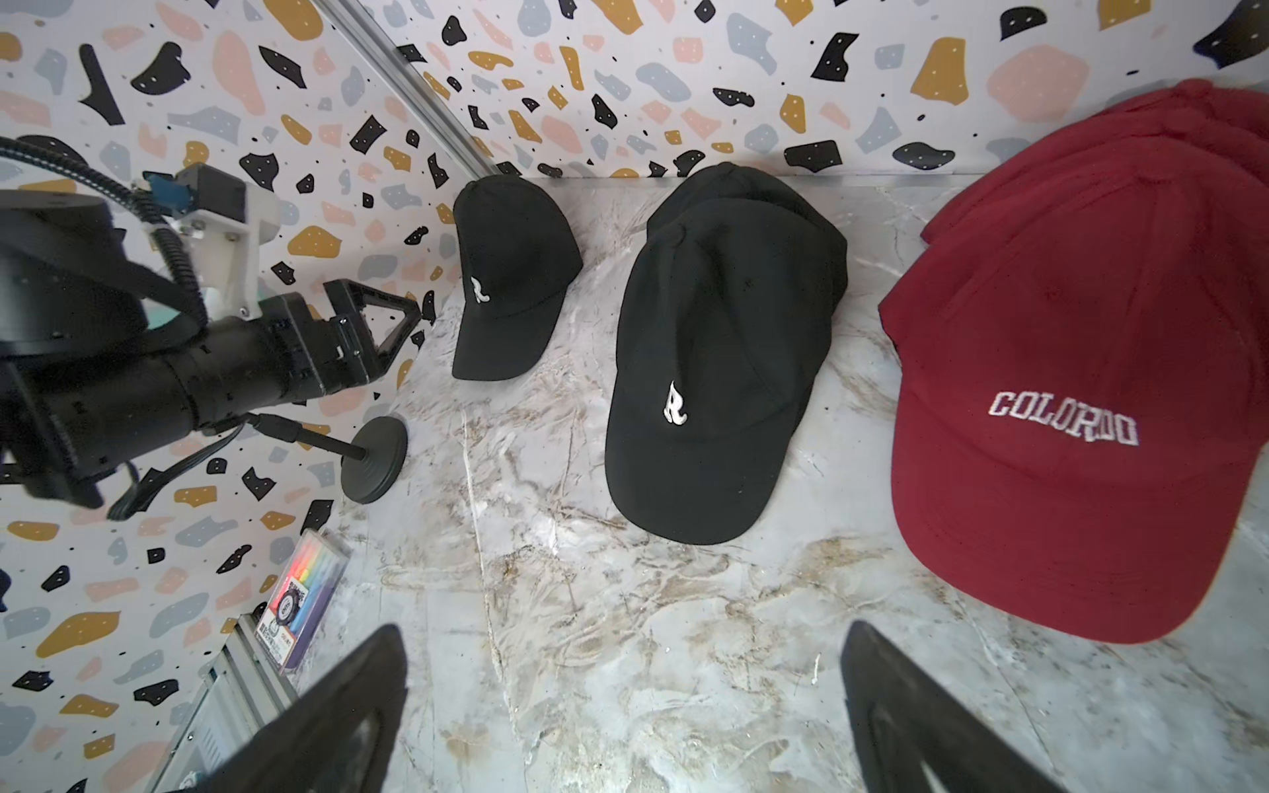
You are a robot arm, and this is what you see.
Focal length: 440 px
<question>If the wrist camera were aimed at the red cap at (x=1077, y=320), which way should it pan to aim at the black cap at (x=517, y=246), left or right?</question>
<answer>left</answer>
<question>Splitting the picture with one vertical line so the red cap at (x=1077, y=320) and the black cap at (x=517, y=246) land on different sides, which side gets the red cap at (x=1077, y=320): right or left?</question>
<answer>right</answer>
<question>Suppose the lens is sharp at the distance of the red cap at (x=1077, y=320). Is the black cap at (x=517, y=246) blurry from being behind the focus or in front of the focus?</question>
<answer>behind the focus</answer>
